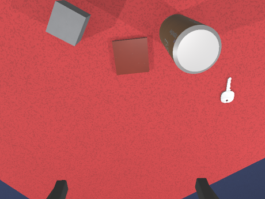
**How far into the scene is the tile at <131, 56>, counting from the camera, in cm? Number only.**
36.4

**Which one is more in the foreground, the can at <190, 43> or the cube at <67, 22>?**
can

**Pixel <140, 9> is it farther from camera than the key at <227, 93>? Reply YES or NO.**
NO.

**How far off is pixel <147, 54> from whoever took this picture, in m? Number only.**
0.363

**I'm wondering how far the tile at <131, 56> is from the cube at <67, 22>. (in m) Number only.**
0.112

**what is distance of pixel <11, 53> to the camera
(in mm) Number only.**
367

